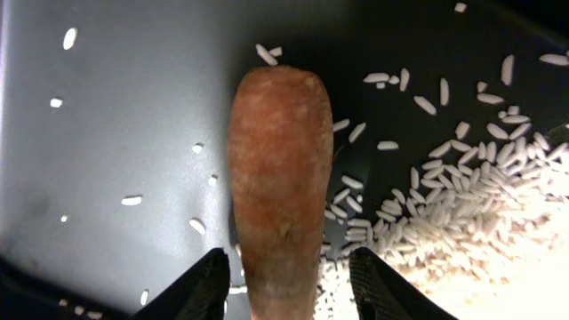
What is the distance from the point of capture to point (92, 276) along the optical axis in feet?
0.380

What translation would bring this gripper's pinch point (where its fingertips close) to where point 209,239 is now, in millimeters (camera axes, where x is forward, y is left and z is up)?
(9, 27, 5)

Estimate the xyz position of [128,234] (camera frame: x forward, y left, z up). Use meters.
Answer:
(0.106, 0.059, -0.027)

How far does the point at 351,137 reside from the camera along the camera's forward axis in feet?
0.280

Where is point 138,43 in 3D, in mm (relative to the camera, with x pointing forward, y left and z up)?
(80, 42, 33)

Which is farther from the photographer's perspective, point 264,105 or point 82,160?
point 82,160

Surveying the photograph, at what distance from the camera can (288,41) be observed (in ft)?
0.253

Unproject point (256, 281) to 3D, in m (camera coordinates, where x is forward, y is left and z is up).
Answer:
(0.079, 0.008, -0.033)

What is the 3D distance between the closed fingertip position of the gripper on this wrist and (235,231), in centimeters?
2.0

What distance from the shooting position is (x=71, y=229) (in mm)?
107

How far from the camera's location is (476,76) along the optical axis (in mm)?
76

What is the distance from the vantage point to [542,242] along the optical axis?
93 millimetres

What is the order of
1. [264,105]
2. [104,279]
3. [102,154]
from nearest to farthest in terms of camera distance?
[264,105], [102,154], [104,279]

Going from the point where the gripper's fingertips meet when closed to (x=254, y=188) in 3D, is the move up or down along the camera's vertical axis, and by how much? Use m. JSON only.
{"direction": "up", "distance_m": 0.027}

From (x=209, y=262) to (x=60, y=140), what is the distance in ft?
0.210

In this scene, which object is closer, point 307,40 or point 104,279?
point 307,40

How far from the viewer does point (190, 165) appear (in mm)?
93

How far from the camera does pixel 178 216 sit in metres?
0.101

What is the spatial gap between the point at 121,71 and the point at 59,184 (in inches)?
1.94

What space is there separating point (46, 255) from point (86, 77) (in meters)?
0.077

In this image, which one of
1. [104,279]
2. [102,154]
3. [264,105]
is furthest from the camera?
[104,279]

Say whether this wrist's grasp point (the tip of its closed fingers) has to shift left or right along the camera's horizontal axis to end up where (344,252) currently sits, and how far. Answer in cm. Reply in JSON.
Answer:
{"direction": "right", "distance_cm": 2.1}

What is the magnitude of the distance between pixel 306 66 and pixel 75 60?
6.7 centimetres

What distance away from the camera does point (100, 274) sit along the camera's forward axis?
11.5 cm

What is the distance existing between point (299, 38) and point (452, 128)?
0.050 meters

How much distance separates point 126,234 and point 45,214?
3.0 cm

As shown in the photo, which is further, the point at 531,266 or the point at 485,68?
the point at 531,266
